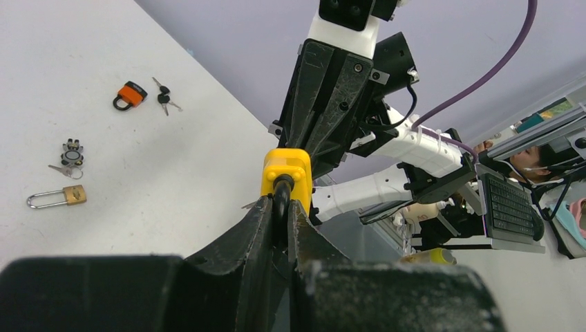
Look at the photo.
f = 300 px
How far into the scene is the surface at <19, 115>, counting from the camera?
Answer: 498 mm, roughly.
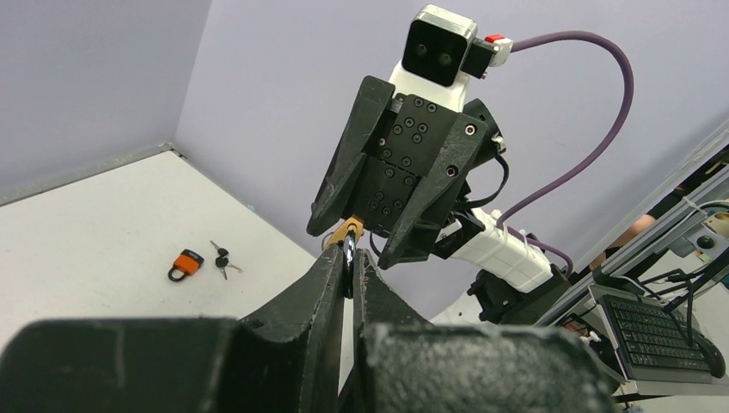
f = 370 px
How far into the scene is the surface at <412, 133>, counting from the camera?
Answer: 255 mm, roughly.
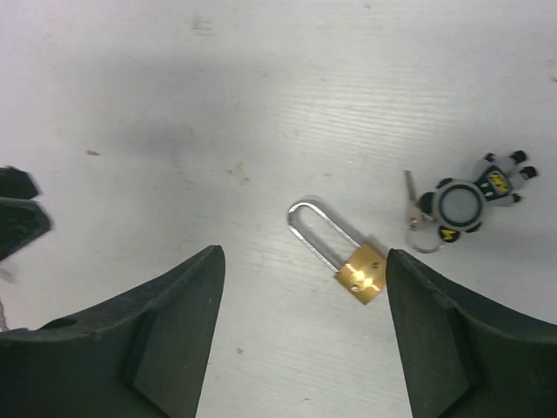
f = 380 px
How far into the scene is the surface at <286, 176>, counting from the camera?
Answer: 242 mm, roughly.
